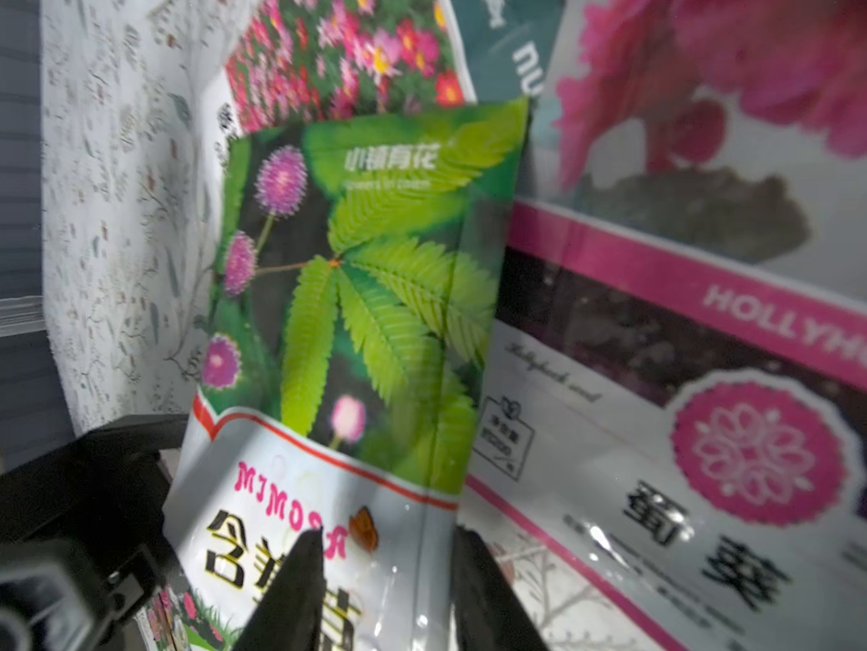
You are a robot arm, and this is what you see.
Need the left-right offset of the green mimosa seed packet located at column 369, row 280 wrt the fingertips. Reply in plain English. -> It's 7mm left.
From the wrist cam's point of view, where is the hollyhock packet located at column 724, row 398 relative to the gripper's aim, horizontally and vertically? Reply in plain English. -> Slide 60mm right and 40mm up.
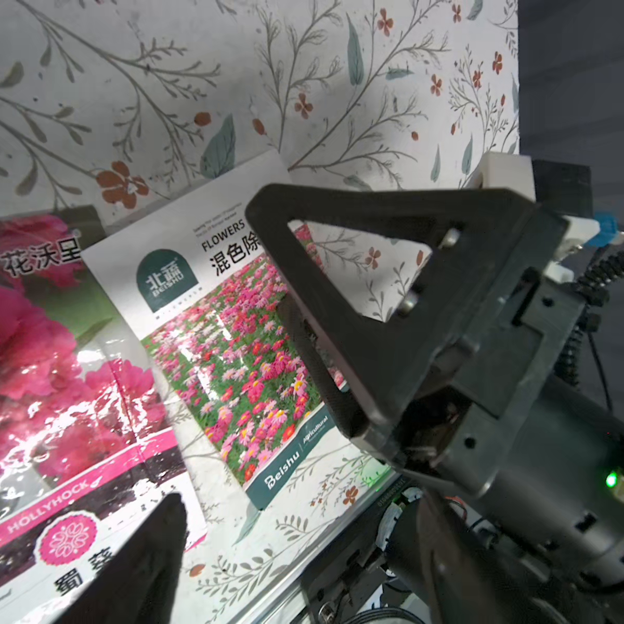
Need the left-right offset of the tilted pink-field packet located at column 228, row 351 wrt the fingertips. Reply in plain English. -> It's 37mm left.
